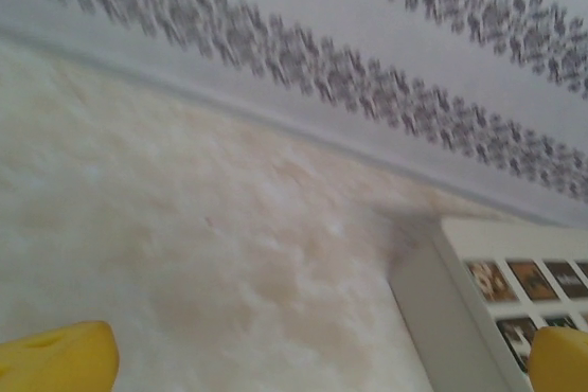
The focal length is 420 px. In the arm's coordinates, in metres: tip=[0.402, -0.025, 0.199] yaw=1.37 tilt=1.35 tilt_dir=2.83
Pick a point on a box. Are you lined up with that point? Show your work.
Box: pixel (464, 328)
Spot straight below the gripper: below the image
Error right in the image: about 0.176 m
Error up in the image: about 0.119 m
Image right, in the arm's axes = (cos(yaw), sin(yaw)) = (cos(1.37), sin(1.37)) = (0.199, 0.980)
Image up, in the arm's axes = (-sin(yaw), cos(yaw)) = (-0.980, 0.199)
Move = error right * image right + error up * image up = 0.176 * (0.199, 0.980) + 0.119 * (-0.980, 0.199) = (-0.082, 0.196) m
Goal = tip + move = (0.402, -0.025) + (-0.082, 0.196) = (0.320, 0.171) m
Distance to move = sqrt((-0.082)^2 + 0.196^2) = 0.212 m
Lined up (within 0.02 m)? 0.212 >= 0.02, so no
